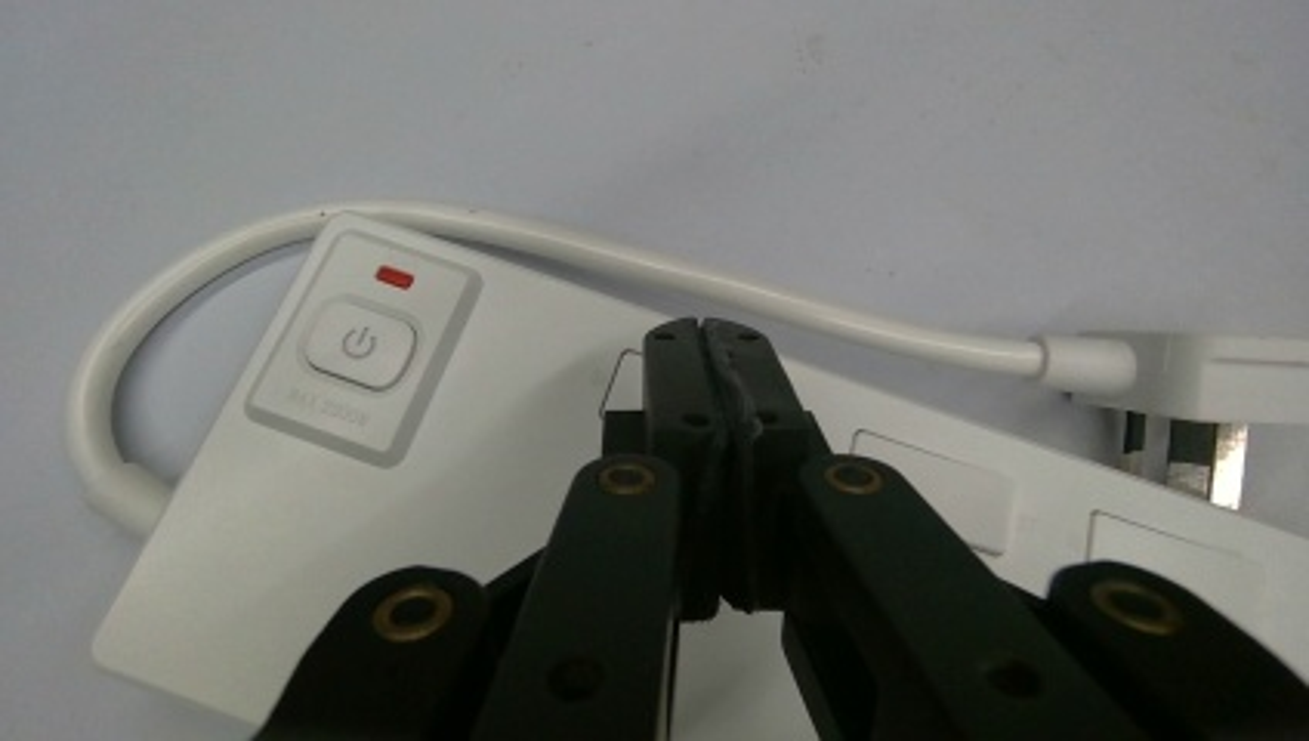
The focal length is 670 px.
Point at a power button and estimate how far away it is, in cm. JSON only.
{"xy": [362, 341], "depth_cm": 11.7}
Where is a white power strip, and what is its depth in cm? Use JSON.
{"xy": [387, 458], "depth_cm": 11.3}
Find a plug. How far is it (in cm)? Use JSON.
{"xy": [1221, 381], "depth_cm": 11.9}
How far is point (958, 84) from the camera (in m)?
0.178
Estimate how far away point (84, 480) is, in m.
0.124
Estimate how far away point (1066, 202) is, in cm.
16.9
